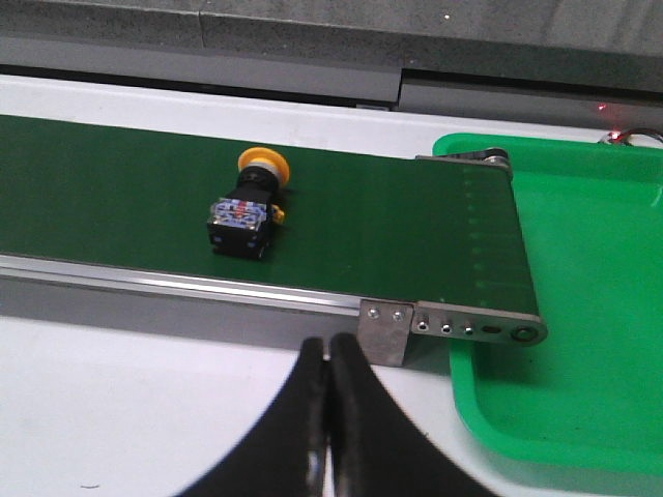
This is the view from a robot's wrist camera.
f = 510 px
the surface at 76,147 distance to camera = 16 in
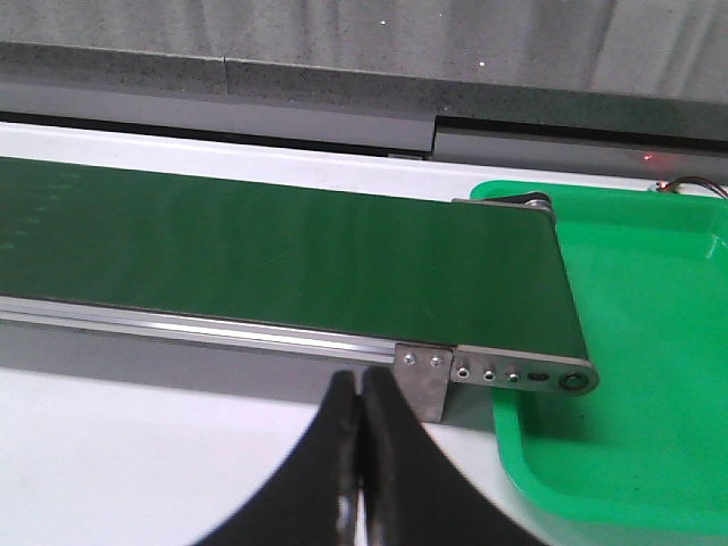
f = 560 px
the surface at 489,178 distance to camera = 24 in
